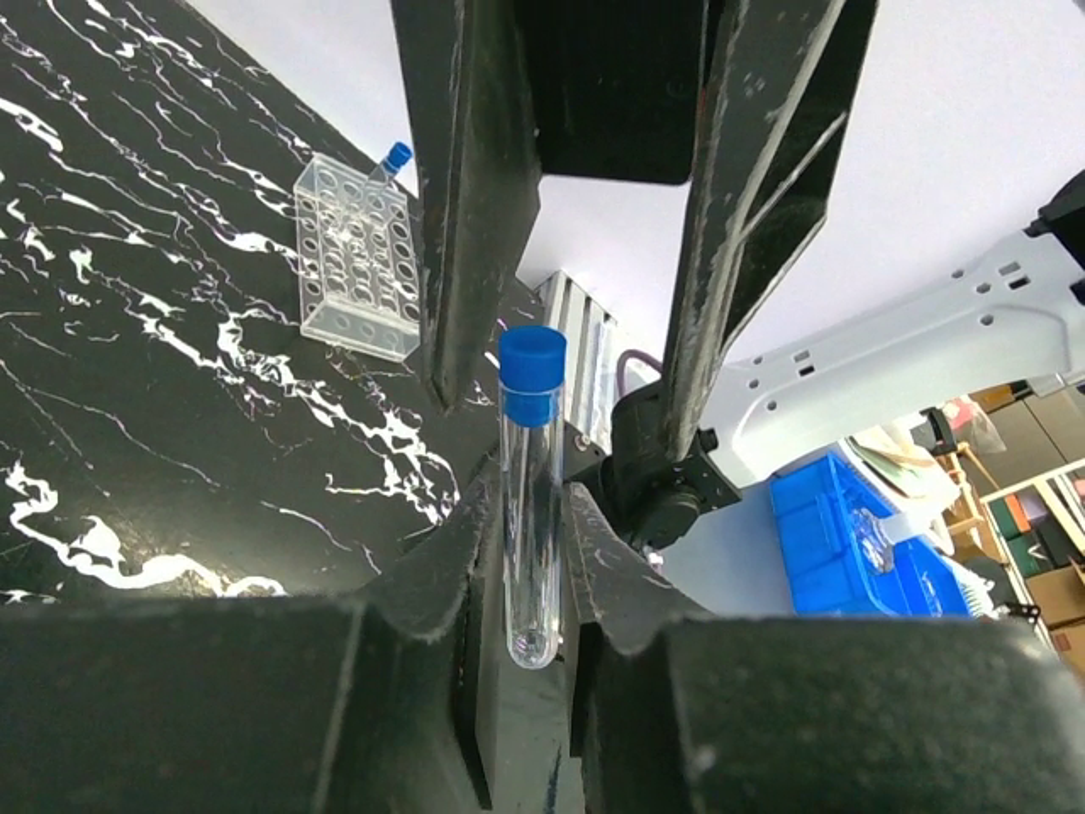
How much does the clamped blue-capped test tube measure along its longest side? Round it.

Roughly 7cm.

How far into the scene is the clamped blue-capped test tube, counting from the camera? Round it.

Estimated at 13cm.

